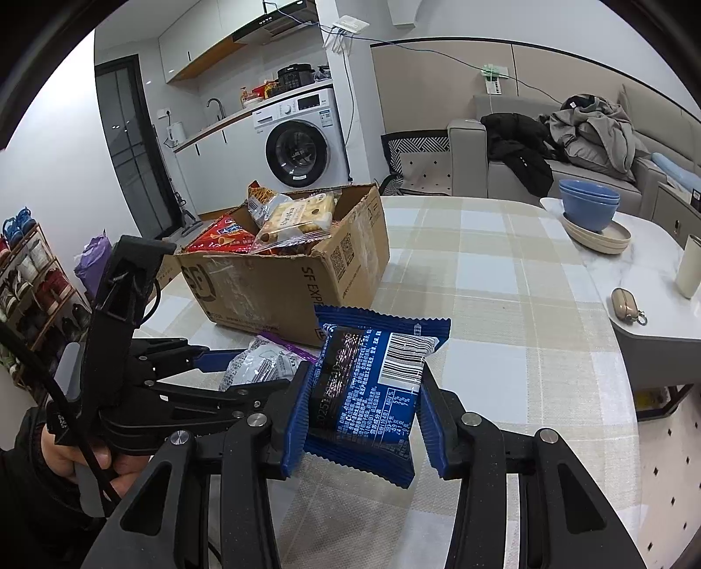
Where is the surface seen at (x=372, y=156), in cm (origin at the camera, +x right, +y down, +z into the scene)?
(7.5, -126.5, 207.1)

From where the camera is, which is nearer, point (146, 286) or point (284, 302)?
point (146, 286)

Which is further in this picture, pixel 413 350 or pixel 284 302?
pixel 284 302

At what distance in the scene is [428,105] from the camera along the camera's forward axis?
220.9 cm

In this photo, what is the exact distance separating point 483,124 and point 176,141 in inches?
140.84

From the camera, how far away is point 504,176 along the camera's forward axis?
4.305 ft

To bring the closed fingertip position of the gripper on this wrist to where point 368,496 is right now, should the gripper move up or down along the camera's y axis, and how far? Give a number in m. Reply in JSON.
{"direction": "down", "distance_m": 0.102}

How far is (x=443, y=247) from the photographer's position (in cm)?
38.8

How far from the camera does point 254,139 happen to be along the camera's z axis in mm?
2138

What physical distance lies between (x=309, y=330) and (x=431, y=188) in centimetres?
249.9

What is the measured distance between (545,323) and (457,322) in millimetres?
103

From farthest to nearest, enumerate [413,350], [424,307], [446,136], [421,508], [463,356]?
[446,136] → [424,307] → [463,356] → [421,508] → [413,350]

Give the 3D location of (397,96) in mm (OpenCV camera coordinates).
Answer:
(366, -2225, 2244)

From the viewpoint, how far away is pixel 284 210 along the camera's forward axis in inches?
9.95

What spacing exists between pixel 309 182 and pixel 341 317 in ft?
7.39

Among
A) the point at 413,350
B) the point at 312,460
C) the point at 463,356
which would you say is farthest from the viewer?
the point at 463,356

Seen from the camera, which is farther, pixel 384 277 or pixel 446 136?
pixel 446 136

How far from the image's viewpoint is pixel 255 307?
0.26 metres

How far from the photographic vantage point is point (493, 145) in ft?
4.23

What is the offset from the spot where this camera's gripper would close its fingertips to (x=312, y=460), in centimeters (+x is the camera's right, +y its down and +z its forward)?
(-4.1, 8.6, 5.3)

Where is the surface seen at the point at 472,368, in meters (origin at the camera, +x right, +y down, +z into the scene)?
(0.100, 0.059, 0.227)

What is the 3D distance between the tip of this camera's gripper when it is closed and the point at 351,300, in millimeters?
117

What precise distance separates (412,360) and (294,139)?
8.241 ft

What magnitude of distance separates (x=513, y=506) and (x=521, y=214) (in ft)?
1.64

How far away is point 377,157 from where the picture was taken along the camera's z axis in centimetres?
222.3

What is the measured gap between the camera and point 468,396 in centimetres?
20.6

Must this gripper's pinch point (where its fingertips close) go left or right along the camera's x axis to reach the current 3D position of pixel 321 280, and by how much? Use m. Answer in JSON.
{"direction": "left", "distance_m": 0.034}
